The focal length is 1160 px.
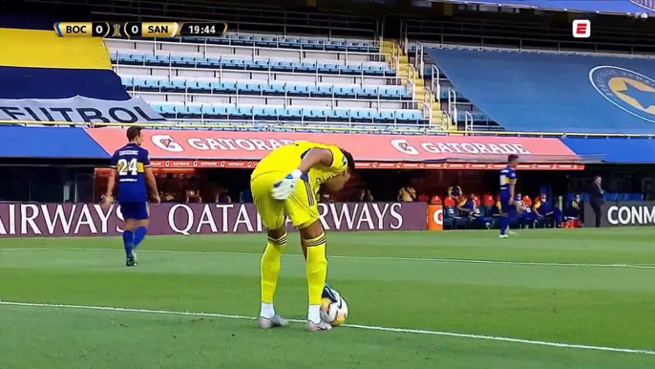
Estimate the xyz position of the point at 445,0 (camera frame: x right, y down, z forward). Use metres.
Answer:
(4.37, -6.82, 42.84)

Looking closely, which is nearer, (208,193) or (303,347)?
(303,347)

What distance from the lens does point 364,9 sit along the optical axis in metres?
45.3

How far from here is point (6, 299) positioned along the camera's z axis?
38.2ft

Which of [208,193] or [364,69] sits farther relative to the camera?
[364,69]

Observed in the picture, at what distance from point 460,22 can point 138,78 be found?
14985 mm

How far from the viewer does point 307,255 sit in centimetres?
889

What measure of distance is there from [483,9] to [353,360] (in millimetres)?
40973

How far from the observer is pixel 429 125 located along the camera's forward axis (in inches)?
1588

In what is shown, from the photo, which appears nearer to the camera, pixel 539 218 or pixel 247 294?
pixel 247 294

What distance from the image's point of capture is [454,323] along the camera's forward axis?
9312 millimetres

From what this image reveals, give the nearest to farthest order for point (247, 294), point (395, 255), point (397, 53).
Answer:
point (247, 294) → point (395, 255) → point (397, 53)

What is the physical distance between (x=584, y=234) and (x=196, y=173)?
1208cm

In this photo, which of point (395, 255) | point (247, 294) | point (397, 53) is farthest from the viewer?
point (397, 53)

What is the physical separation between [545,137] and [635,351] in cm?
3311

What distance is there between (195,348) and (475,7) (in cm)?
4026

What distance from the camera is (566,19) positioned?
4847 centimetres

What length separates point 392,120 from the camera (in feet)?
133

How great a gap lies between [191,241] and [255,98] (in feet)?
49.2

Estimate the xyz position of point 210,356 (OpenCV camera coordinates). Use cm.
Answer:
(-76, 111, 750)

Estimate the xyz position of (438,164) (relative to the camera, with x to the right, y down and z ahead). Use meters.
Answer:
(3.49, -0.61, 36.25)

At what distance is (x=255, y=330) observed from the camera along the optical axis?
29.2 feet

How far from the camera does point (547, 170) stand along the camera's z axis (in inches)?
1560
